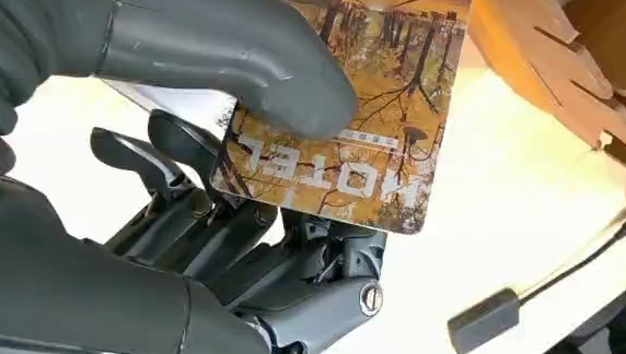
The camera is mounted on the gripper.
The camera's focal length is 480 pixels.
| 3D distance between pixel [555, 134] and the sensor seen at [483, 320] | 187 millimeters |
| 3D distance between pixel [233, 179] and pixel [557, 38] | 117 millimeters |
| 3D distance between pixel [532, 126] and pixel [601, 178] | 121 millimeters |
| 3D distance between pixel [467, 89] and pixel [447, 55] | 149 millimeters |
